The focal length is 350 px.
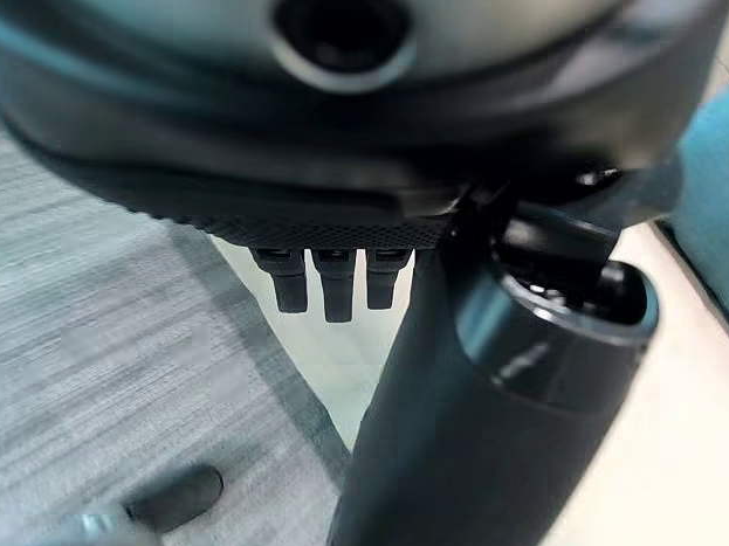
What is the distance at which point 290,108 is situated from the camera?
52mm

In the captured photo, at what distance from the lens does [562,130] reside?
0.05 meters

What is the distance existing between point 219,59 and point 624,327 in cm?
7.7

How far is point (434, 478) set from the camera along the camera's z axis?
0.08 meters

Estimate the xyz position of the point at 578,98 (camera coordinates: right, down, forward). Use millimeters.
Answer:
(30, -24, 49)

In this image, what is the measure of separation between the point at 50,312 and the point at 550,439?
70.4 cm

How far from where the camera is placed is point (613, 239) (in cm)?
6.2

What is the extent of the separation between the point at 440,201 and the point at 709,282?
0.52 meters

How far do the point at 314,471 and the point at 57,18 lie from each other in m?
0.66

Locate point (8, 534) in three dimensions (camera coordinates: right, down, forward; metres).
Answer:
(-0.462, 0.340, 0.448)

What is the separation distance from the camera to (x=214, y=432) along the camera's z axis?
21.97 inches

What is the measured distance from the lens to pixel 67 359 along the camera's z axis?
53.6 cm

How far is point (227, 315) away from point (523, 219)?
0.63m

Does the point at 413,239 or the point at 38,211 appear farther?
the point at 38,211

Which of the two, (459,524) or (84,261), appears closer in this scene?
(459,524)

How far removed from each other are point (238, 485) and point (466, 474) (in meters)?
0.59

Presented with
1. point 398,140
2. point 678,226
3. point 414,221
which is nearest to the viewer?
point 398,140

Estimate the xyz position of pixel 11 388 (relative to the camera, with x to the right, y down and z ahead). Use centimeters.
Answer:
(-49.3, 16.2, 50.3)

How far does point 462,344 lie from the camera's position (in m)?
0.07

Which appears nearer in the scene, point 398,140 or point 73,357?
point 398,140

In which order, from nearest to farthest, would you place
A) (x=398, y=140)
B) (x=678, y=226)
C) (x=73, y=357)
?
(x=398, y=140) < (x=678, y=226) < (x=73, y=357)

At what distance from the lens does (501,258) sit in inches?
2.57

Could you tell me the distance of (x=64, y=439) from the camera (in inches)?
19.75
